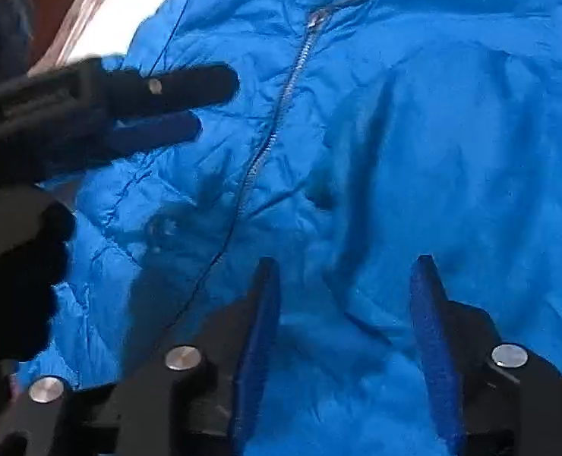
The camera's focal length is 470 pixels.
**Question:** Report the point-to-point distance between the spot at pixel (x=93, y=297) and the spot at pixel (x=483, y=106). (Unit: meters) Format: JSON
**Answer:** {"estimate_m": 0.289}

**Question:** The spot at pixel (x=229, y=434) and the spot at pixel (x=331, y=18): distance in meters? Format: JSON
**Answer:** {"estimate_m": 0.247}

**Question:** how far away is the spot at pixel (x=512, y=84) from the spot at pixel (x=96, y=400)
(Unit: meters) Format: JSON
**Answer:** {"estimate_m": 0.181}

